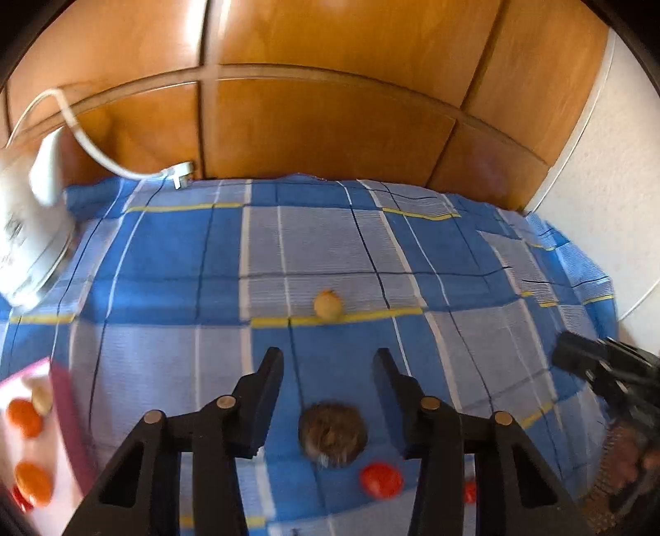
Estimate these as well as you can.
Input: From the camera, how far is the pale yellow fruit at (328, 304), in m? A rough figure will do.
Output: 0.21 m
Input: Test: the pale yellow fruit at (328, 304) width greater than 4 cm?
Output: No
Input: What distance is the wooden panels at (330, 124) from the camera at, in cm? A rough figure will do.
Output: 30 cm
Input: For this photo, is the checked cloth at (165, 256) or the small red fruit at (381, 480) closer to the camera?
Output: The small red fruit
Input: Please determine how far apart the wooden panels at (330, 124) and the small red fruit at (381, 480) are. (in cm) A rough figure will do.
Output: 39 cm
